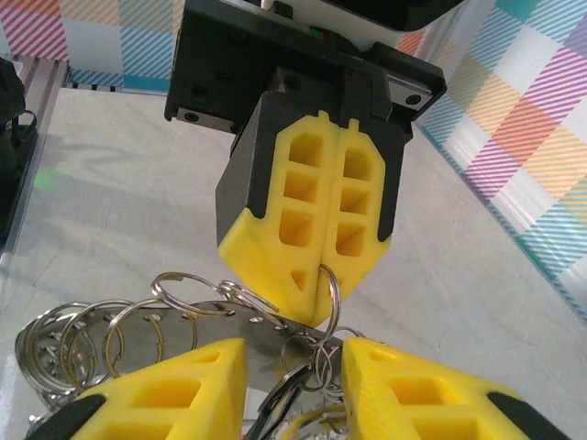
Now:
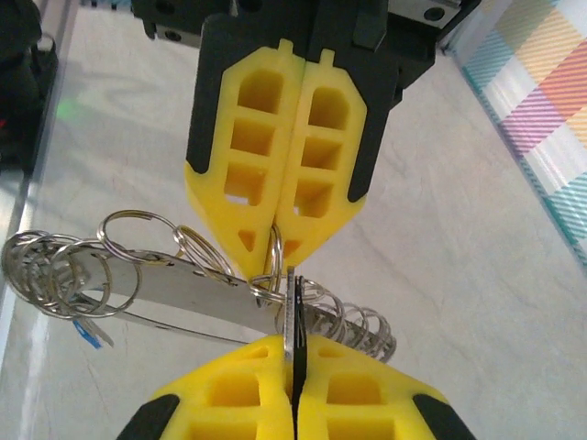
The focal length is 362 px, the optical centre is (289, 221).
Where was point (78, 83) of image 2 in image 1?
[57, 154]
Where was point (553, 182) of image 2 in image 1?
[522, 222]
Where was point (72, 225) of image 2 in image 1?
[47, 293]
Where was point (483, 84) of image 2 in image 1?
[443, 140]
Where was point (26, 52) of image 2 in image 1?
[7, 126]
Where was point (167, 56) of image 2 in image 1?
[146, 127]
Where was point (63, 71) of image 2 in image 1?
[42, 144]
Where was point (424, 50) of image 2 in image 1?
moved
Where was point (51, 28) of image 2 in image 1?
[33, 106]
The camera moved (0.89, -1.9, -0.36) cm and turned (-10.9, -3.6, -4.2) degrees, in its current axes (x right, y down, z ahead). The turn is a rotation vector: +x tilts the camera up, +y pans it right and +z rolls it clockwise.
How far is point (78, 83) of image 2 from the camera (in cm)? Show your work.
In image 1: (57, 154)
Lens distortion: small
Corrected for the turn = (57, 154) rotated by (10.9, 3.6, 4.2) degrees = (84, 67)
Parallax in y = 67 - 83 = -16 px
Pixels from centre = 67 - 221 = -154 px
Depth = (focal length · move down - pixels from centre · move ahead) / parallax = (362 · (-1.9) - (-154) · (-0.36)) / (-16) = (-687.8 - 55.44) / (-16) = -743.24 / (-16) = 46.5 cm
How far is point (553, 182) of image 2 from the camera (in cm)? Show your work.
In image 1: (522, 222)
Lens distortion: small
Corrected for the turn = (522, 222) rotated by (10.9, 3.6, 4.2) degrees = (561, 170)
Parallax in y = 170 - 182 = -12 px
Pixels from centre = 170 - 221 = -51 px
Depth = (focal length · move down - pixels from centre · move ahead) / parallax = (362 · (-1.9) - (-51) · (-0.36)) / (-12) = (-687.8 - 18.36) / (-12) = -706.16 / (-12) = 58.8 cm
